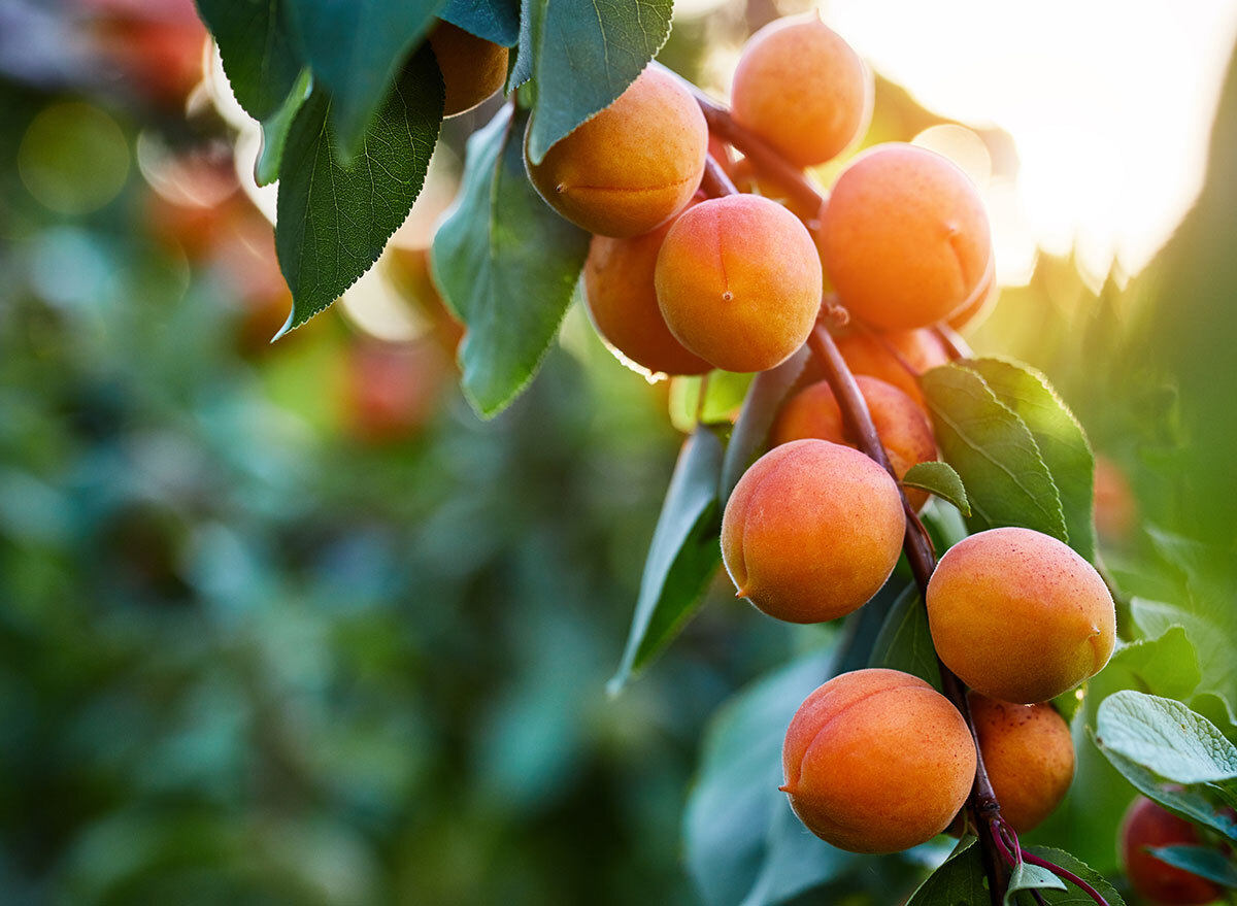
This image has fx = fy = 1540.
Could you work out the distance between the cluster of apricots at <811, 466> and the ripe apricot at <876, 762>? Answer in m. Digits only.
Answer:
0.068
Would you say the cluster of apricots or the green leaf at <505, 266> is farther from the camera?
Answer:
green leaf
Tell me which of the ripe apricot at <876, 762> and the surface at <745, 116> is more distant from the lens.
Answer:
surface at <745, 116>
How far apart, point to point, are the green leaf at <505, 266> and the surface at <963, 405>? Answer in m. Digits only.
Answer:
0.134
Can you tell how far the surface at <963, 405> is from the camera? Answer in m. Digits only.
Answer:
0.400
I'd like the distance from the camera to the surface at <1199, 340>. Answer in m. Digits only.
Answer:
0.226
